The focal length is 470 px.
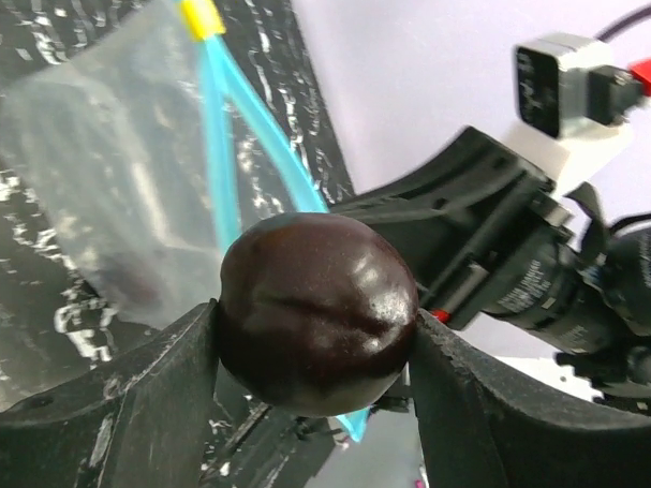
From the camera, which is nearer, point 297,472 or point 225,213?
point 225,213

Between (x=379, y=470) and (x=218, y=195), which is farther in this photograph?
(x=379, y=470)

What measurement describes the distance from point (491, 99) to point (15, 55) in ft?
1.953

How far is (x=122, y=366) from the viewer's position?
90 mm

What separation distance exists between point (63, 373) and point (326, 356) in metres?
0.329

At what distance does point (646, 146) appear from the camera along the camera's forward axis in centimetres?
61.9

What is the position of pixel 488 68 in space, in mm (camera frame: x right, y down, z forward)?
(236, -255, 677)

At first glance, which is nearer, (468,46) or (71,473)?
(71,473)

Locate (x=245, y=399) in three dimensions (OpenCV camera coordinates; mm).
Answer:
(-91, 175, 518)

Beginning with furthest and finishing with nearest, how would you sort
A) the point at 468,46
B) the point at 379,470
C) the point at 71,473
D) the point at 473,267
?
the point at 379,470
the point at 468,46
the point at 473,267
the point at 71,473

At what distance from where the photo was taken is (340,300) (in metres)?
0.115

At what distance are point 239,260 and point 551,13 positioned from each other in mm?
666

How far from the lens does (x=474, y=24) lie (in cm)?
66.4

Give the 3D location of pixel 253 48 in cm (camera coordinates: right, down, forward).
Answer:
(-9.7, -26.2, 62.3)

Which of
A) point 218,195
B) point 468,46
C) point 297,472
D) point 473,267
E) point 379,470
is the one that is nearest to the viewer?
point 218,195

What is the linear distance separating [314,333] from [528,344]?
31.97 inches

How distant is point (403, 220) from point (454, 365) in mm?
133

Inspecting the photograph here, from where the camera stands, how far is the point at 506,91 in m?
0.677

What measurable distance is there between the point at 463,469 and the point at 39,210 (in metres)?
0.384

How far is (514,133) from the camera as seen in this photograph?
24.5cm

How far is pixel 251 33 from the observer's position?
0.624 m

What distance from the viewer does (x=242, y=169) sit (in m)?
0.571

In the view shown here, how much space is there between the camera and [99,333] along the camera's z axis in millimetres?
387
